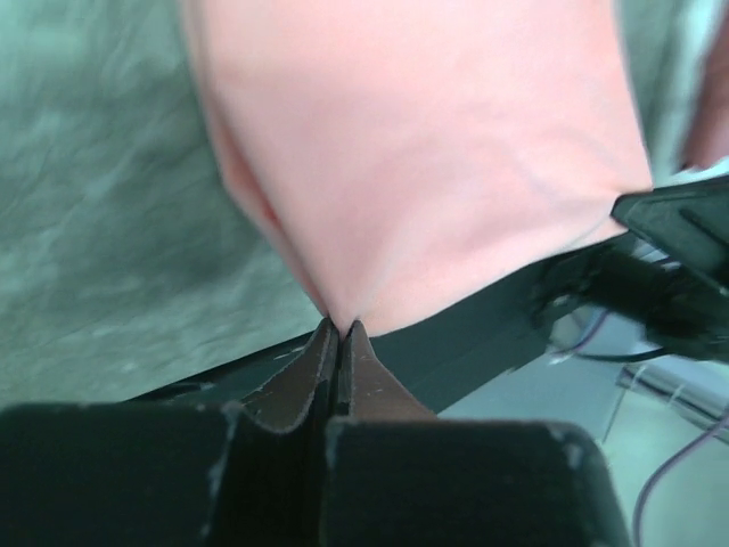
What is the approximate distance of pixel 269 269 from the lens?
215 mm

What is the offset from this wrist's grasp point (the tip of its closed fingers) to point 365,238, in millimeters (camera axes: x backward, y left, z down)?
(-32, -7, -33)

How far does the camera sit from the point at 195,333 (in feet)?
0.66

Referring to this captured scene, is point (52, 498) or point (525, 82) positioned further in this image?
point (525, 82)

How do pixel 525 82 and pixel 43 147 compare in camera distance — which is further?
pixel 525 82

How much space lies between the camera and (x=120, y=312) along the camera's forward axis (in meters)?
0.18

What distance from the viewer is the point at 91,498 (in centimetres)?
3.0

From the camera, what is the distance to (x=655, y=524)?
815mm

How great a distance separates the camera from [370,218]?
185 millimetres

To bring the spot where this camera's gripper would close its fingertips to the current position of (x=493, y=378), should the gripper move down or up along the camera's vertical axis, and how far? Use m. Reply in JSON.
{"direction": "down", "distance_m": 0.079}

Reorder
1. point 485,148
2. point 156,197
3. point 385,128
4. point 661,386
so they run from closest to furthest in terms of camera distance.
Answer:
point 156,197
point 385,128
point 485,148
point 661,386

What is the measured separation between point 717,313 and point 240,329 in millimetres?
361

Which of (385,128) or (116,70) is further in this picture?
(385,128)

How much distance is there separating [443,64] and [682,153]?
344 millimetres

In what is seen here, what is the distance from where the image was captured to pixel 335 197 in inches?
7.17

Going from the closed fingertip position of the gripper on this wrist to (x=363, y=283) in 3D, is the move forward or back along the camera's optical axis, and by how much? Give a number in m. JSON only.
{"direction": "forward", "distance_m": 0.021}

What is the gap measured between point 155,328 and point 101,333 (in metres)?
0.02

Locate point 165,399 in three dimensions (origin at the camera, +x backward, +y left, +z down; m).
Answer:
(-0.204, 0.091, 0.057)

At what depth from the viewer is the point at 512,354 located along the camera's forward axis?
1.377 feet

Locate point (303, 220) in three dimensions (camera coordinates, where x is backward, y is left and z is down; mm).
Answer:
(-175, 23, -22)

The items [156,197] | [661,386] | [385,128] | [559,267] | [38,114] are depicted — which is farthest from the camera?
[661,386]

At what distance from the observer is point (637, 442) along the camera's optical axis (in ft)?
2.63

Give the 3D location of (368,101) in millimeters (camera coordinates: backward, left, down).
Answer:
(-190, -2, -74)

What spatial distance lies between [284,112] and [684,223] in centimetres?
22.2

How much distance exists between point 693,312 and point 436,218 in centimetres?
29.1

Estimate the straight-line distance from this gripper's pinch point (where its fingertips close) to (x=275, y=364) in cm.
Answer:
10.2

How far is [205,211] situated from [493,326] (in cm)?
26.9
